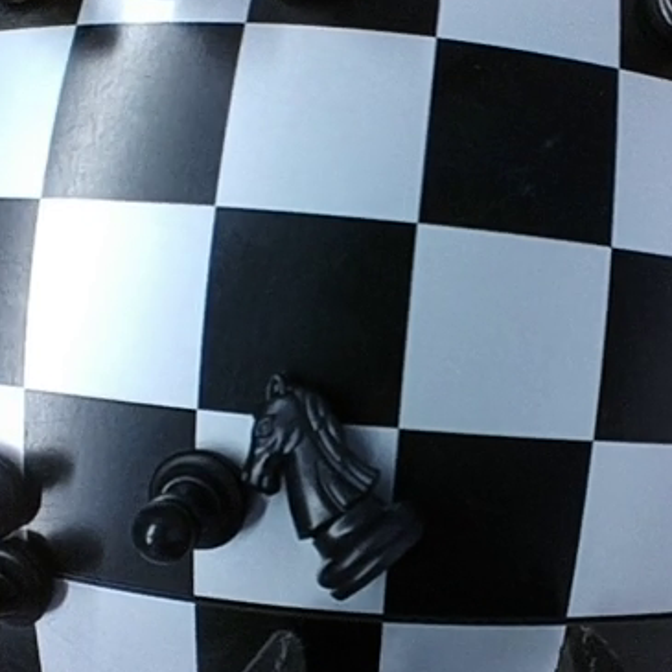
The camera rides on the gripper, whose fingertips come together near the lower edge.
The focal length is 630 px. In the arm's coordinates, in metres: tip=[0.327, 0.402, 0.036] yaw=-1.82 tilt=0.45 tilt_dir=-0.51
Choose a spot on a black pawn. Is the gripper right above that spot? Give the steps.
Black pawn: pixel (194, 510)
Spot straight below the gripper: (431, 650)
Error right in the picture ≈ -0.033 m
Error up in the picture ≈ 0.030 m
Picture right, in the arm's axes = (cos(yaw), sin(yaw)) = (cos(-1.82), sin(-1.82)) = (-0.247, -0.969)
Picture up, in the arm's axes = (-sin(yaw), cos(yaw)) = (0.969, -0.247)
Move = error right × picture right + error up × picture up = -0.033 × (-0.247, -0.969) + 0.030 × (0.969, -0.247) = (0.037, 0.025) m
New position = tip + move = (0.327, 0.402) + (0.037, 0.025) = (0.364, 0.427) m
Distance to move = √(0.037² + 0.025²) = 0.045 m
Lined up (within 0.02 m)? 0.045 ≥ 0.02, so no
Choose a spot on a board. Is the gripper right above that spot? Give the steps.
Board: pixel (435, 192)
Spot straight below the gripper: (431, 650)
Error right in the picture ≈ 0.001 m
Error up in the picture ≈ 0.074 m
Picture right, in the arm's axes = (cos(yaw), sin(yaw)) = (cos(-1.82), sin(-1.82)) = (-0.247, -0.969)
Picture up, in the arm's axes = (-sin(yaw), cos(yaw)) = (0.969, -0.247)
Move = error right × picture right + error up × picture up = 0.001 × (-0.247, -0.969) + 0.074 × (0.969, -0.247) = (0.071, -0.019) m
New position = tip + move = (0.327, 0.402) + (0.071, -0.019) = (0.398, 0.383) m
Distance to move = √(0.071² + (-0.019)²) = 0.073 m
Lined up (within 0.02 m)? 0.073 ≥ 0.02, so no
